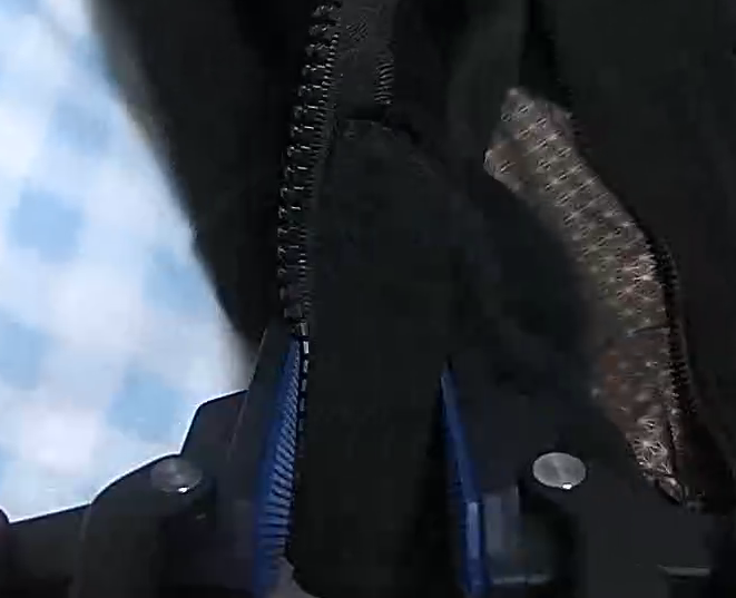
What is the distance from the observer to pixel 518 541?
0.077 metres

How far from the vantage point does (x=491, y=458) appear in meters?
0.089

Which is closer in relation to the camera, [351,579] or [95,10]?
[351,579]

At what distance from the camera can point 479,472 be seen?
0.284ft

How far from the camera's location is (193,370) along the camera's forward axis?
15.4 centimetres

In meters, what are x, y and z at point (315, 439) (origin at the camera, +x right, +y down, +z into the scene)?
(-0.008, 0.023, 0.108)

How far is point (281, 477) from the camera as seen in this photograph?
0.087m

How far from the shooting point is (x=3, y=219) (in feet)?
0.438

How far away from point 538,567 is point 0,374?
4.33 inches

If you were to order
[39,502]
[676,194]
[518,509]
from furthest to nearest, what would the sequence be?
[676,194]
[39,502]
[518,509]

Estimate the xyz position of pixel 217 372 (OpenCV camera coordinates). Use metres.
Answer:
(-0.035, 0.018, 0.157)

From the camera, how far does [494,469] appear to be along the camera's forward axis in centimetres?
8.7

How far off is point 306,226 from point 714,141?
227 mm

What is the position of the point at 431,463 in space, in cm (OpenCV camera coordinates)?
(1.0, 2.6, 10.7)

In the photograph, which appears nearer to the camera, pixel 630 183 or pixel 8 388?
pixel 8 388

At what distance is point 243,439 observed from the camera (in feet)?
0.297

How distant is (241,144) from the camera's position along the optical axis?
0.532 feet

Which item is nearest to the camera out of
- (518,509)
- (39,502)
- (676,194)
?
(518,509)

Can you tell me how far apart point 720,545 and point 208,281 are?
0.126 metres

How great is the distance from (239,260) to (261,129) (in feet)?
0.108

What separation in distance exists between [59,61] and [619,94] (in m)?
0.221
